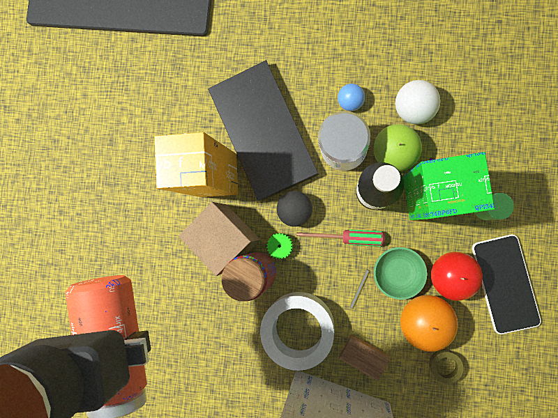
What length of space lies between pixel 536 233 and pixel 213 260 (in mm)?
497

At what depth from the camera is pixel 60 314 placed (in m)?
0.873

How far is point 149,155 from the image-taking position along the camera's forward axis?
86.2 centimetres

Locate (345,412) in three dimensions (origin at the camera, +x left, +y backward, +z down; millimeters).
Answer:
(-92, -699, 281)

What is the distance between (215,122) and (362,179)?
302 millimetres

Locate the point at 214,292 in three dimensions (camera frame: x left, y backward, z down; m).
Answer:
(0.107, -0.840, 0.140)

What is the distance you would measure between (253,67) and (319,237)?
0.294 metres

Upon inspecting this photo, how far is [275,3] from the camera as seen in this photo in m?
0.842

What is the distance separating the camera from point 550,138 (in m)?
0.780

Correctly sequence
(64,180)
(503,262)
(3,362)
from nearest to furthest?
1. (3,362)
2. (503,262)
3. (64,180)

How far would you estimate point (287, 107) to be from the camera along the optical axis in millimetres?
809

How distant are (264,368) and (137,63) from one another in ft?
1.828

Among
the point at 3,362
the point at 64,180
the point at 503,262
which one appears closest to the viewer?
the point at 3,362

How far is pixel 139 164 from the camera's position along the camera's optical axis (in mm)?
864

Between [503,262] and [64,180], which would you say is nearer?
[503,262]

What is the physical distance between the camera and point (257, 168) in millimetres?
812

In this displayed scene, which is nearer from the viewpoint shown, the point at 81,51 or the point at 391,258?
the point at 391,258

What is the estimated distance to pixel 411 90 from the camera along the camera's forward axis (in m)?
0.748

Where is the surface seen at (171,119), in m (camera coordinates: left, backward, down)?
(0.183, -0.859, -0.152)

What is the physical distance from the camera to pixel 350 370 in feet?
2.649

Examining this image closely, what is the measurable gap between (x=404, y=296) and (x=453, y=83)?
1.133ft

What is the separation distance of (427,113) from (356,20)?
0.205 meters

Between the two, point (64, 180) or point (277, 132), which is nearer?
point (277, 132)
